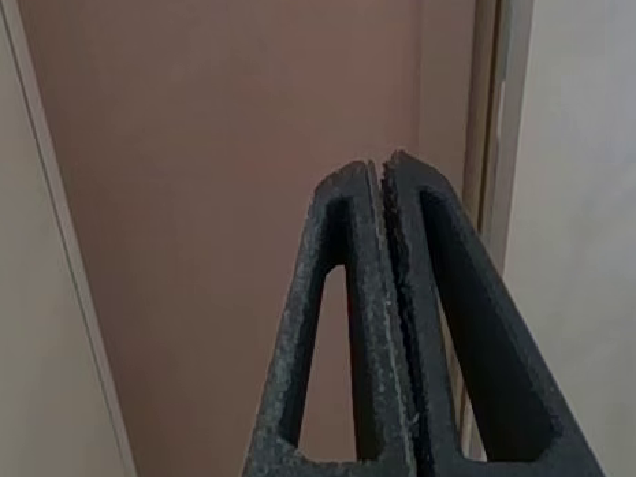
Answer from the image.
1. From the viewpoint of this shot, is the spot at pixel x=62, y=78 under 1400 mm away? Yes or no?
Yes.
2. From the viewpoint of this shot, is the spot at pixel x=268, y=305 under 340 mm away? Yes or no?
No.
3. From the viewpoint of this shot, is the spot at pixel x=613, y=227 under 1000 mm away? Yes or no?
Yes.
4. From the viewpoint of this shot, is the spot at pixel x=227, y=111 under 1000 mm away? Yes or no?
Yes.
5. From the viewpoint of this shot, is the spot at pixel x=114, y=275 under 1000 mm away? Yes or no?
Yes.
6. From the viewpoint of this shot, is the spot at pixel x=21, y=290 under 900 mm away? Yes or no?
Yes.
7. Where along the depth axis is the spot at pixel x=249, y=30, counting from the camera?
609 mm.
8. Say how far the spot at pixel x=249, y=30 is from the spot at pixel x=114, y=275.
257 mm.
